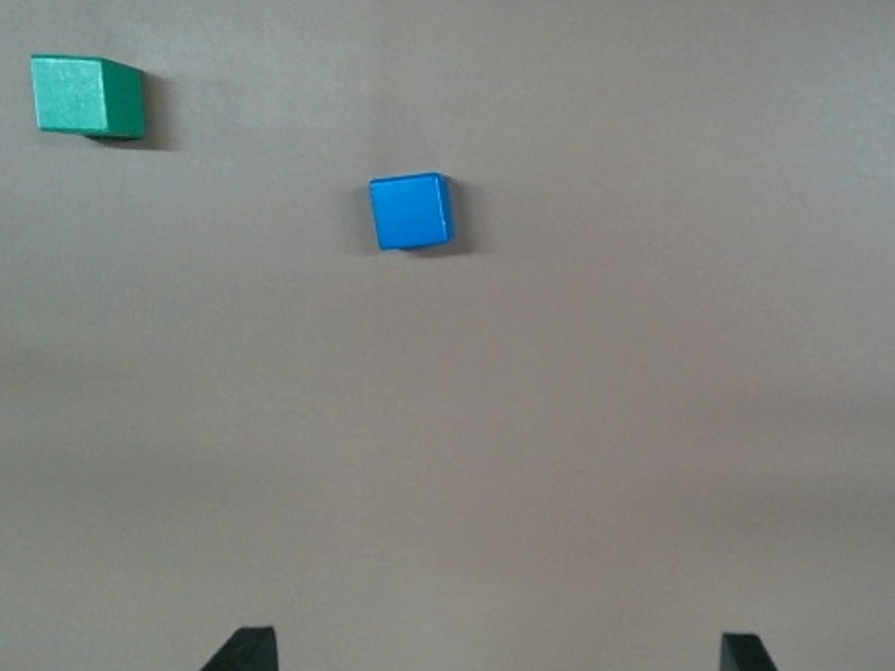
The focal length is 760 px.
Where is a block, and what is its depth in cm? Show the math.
Position in the image: (88, 96)
Endpoints: (86, 135), (90, 57)
Size in pixels = √((90 - 86)² + (135 - 57)²) = 78 px
Real size ≈ 5.1 cm
Distance = focal length × real size / size in pixels = 760 × 5.1 / 78 = 49.7 cm
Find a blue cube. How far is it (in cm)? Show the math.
Position in the image: (411, 207)
Endpoints: (375, 216), (450, 207)
Size in pixels = √((450 - 375)² + (216 - 207)²) = 76 px
Real size ≈ 5.4 cm
Distance = focal length × real size / size in pixels = 760 × 5.4 / 76 = 54.0 cm
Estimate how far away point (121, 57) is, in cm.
54.9
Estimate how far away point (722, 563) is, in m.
0.649
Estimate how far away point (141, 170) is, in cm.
56.7
